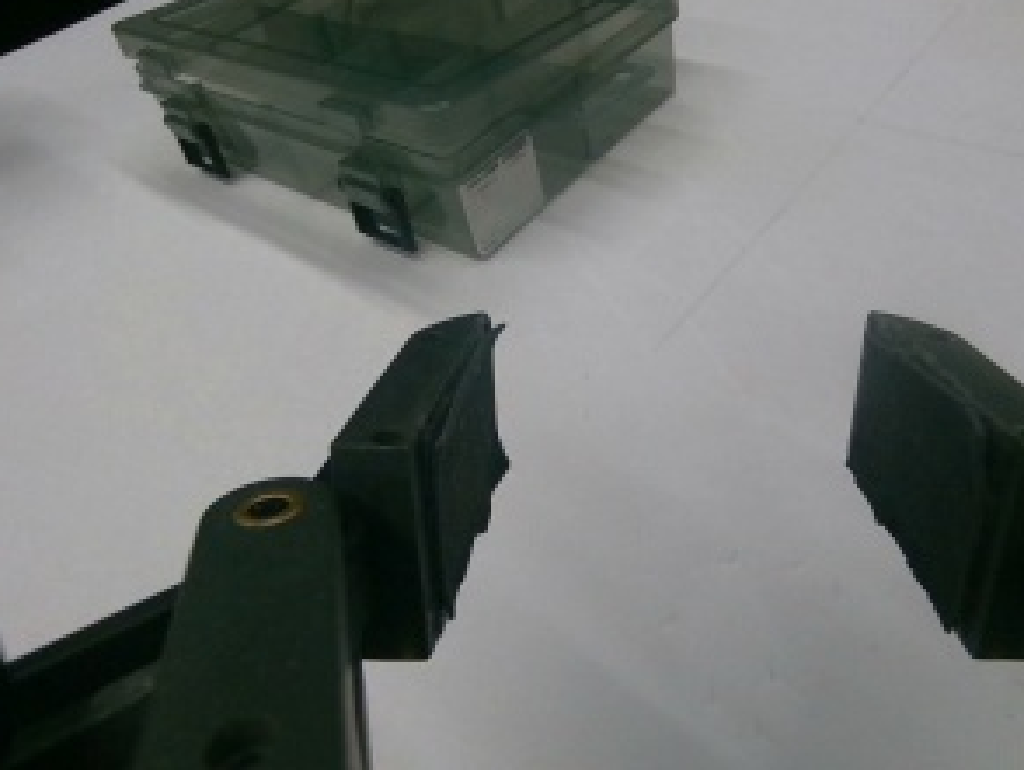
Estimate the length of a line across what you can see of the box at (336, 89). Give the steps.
Physical span ≈ 20.5 cm
Edges: (140, 70), (639, 120)
Span in pixels = sqrt((639 - 140)^2 + (120 - 70)^2) = 501 px
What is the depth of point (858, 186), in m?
0.259
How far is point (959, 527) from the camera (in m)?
0.081
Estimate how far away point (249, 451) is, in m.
0.215
